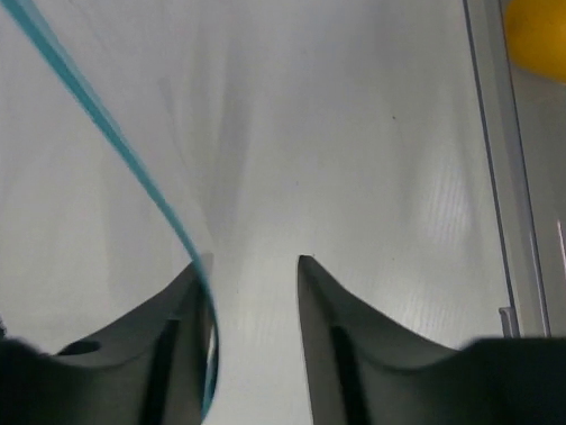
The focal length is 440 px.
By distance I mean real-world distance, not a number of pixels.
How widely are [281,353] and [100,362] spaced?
28.0 centimetres

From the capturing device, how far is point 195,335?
0.110 metres

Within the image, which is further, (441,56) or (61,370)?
(441,56)

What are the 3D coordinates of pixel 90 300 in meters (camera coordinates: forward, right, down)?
(0.374, -0.168, 0.077)

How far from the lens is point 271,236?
0.318m

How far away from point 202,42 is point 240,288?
0.183m

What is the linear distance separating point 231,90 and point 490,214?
18.9cm

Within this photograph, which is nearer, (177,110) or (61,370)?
(61,370)

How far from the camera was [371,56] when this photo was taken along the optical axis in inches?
11.10

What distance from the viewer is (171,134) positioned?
330 mm

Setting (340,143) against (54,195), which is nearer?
(340,143)

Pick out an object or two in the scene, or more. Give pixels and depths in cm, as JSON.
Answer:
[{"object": "zipper", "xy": [109, 119], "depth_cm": 34.4}]

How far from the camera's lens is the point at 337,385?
8.0 cm

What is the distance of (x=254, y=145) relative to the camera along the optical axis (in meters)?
0.312

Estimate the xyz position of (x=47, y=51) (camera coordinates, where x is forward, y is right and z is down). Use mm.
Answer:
(352, -196, -134)

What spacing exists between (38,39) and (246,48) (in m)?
0.187

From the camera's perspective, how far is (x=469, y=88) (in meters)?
0.268

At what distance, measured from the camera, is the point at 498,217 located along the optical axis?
0.274 meters
